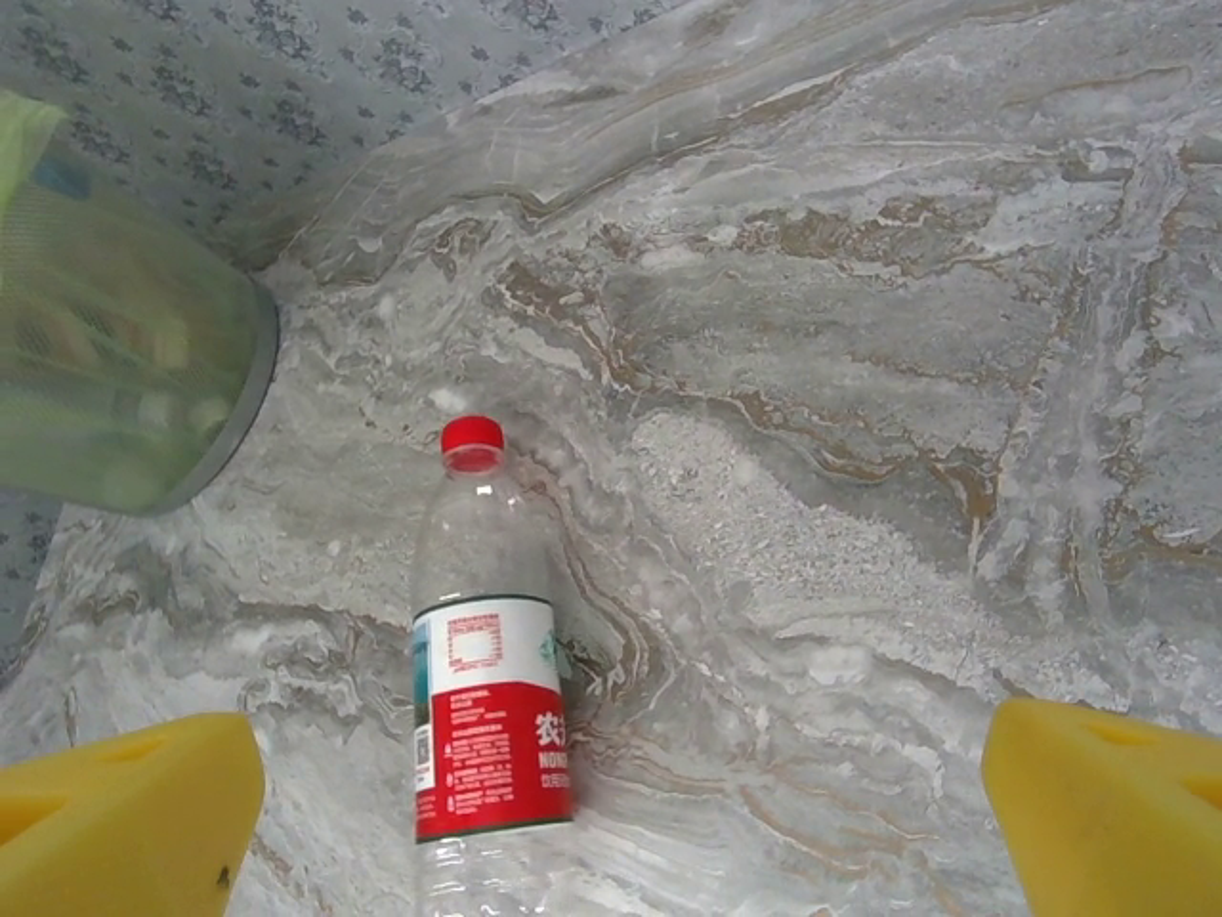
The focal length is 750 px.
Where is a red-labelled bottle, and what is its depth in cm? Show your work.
Position in the image: (489, 711)
Edges: (414, 667), (555, 665)
Size in the image = √((555 - 414)² + (667 - 665)²) = 141 px
Real size ≈ 5.9 cm
Depth = focal length × real size / size in the image = 750 × 5.9 / 141 = 31.4 cm
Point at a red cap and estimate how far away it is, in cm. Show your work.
Position in the image: (472, 440)
Edges: (442, 443), (503, 443)
Size in the image = 503 - 442 = 61 px
Real size ≈ 3.0 cm
Depth = focal length × real size / size in the image = 750 × 3.0 / 61 = 36.9 cm
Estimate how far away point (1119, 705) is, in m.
0.242
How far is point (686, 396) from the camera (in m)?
0.368
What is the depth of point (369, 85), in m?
0.573
